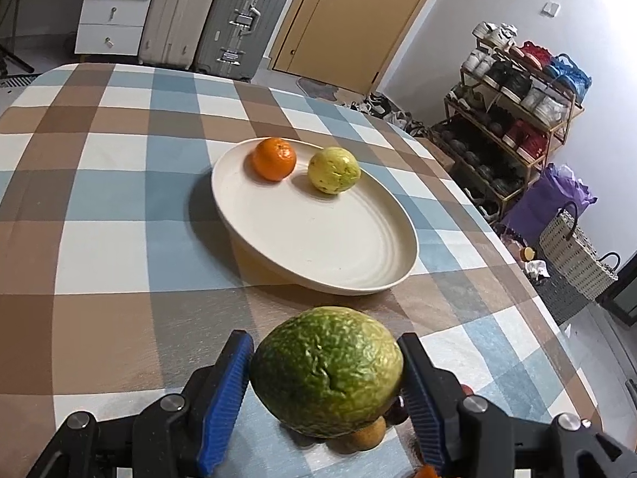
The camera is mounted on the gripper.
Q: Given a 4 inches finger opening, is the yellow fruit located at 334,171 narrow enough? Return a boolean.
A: True
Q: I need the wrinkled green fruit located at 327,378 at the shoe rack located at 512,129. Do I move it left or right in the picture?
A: Right
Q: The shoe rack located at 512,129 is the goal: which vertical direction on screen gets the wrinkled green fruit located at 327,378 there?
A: Up
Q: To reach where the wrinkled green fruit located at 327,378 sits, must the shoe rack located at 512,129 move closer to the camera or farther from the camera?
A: Closer
